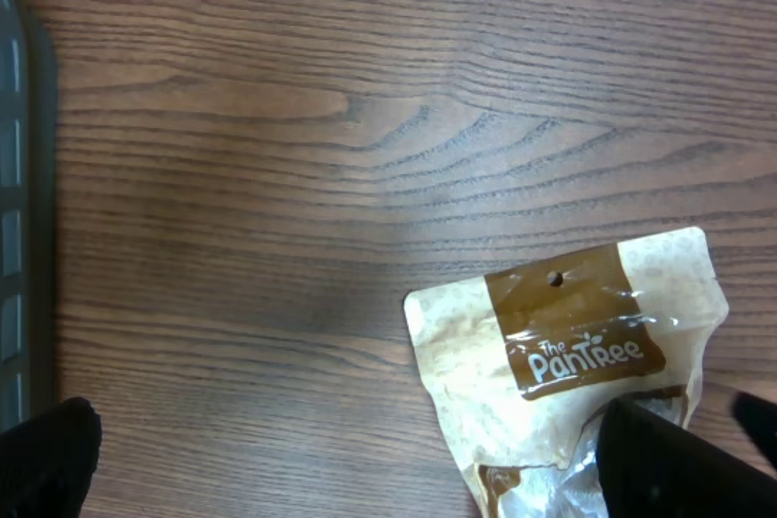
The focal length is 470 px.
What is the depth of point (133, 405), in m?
0.258
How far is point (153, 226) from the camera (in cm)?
24.1
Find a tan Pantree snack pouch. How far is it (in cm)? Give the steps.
Pixel: (567, 331)
Edge pixels: (440, 421), (701, 356)
Size in the image = sqrt((701 - 440)^2 + (421 - 356)^2) = 269 px
Actual size ≈ 14.6 cm
Depth = focal length * actual size / size in the image = 470 * 14.6 / 269 = 25.5 cm
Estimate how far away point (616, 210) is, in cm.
23.8
